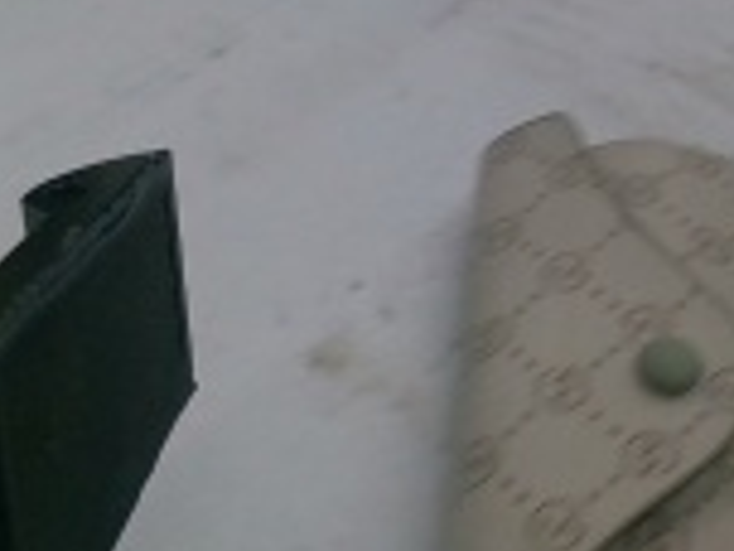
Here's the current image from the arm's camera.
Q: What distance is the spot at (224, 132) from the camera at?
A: 25.0 centimetres
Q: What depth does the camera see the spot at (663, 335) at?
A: 17.2 centimetres
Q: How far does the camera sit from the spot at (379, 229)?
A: 23.0 centimetres
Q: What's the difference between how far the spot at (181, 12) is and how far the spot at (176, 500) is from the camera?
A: 9.2 centimetres
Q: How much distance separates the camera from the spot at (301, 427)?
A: 19.8 centimetres
